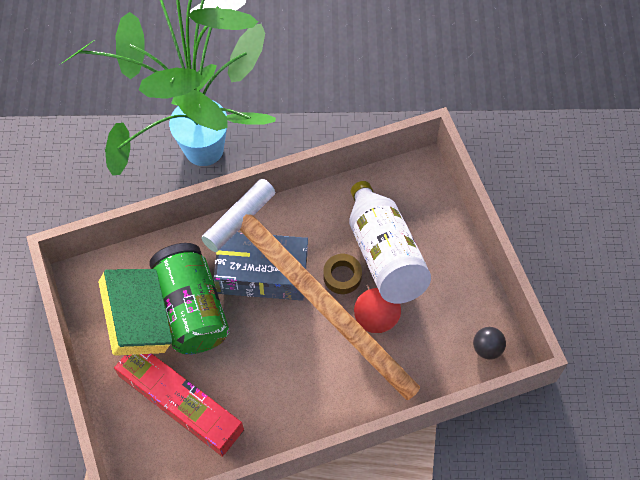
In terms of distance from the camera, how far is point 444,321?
4.652ft

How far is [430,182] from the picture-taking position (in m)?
1.509

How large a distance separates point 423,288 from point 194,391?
1.053 feet

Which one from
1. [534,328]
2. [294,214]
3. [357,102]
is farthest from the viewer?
[357,102]

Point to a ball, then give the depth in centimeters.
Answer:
(489, 343), 136.1 centimeters

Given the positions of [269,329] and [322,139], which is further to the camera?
[322,139]

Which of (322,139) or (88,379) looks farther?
(322,139)

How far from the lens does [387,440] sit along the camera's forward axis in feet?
4.422

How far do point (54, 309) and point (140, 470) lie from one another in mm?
233

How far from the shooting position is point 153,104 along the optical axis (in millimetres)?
2412

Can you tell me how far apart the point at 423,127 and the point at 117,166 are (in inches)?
16.92

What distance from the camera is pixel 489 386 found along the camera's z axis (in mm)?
1304

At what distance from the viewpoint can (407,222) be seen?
1.482 meters

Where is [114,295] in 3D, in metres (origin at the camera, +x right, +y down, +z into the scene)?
(-0.259, 0.070, 1.330)

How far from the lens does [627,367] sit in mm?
1394

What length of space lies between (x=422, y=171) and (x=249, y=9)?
1.150m

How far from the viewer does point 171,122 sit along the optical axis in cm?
147.6

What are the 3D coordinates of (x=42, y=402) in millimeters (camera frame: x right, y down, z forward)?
(-363, 213, 1380)
